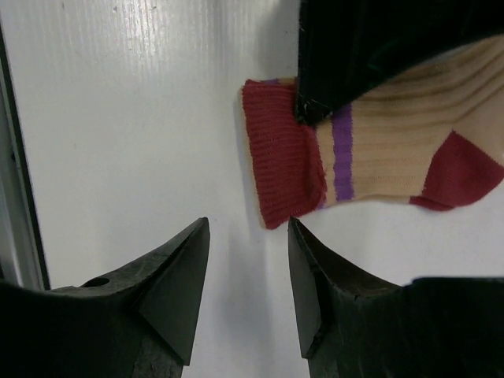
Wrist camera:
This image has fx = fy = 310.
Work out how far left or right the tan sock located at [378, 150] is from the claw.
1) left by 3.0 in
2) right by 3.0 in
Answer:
2
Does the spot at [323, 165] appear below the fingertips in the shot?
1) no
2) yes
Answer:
1
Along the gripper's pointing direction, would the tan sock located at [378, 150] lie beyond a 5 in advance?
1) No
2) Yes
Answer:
1
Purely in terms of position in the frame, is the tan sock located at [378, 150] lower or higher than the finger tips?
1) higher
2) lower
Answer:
1
